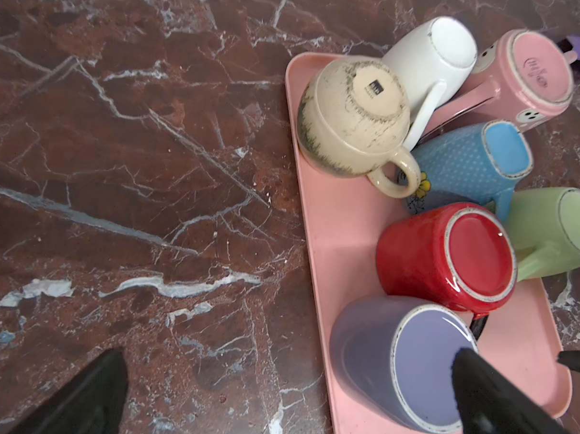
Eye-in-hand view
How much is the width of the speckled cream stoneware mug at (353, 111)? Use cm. Something like 9.7 centimeters.
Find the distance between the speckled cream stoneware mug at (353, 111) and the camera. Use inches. That's 10.1 inches.
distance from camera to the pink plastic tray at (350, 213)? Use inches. Somewhere near 13.0 inches.
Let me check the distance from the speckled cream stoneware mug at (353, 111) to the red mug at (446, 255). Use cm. Looks like 12.6 centimeters.
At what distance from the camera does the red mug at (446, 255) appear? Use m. The depth is 0.247 meters.
